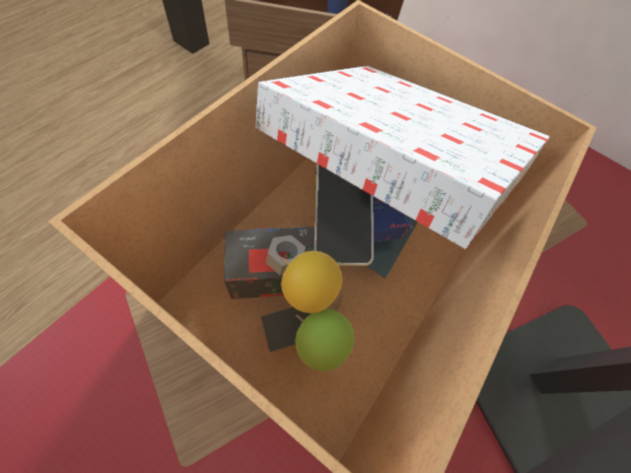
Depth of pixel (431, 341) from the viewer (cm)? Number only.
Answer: 35.5
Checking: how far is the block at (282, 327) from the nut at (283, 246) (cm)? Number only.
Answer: 9.1
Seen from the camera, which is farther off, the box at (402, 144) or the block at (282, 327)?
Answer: block
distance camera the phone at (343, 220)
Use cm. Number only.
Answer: 39.9
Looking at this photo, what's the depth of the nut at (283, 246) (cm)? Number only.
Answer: 38.9
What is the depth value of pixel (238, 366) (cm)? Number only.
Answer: 40.4
